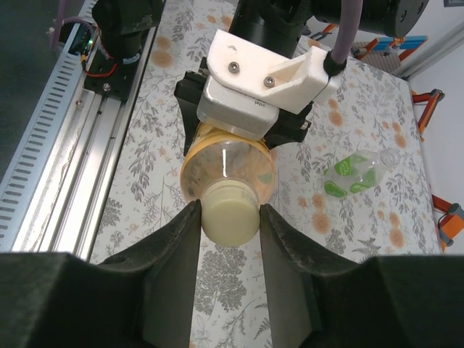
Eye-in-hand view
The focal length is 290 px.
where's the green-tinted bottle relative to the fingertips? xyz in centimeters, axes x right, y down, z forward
(21.2, -2.2, 33.5)

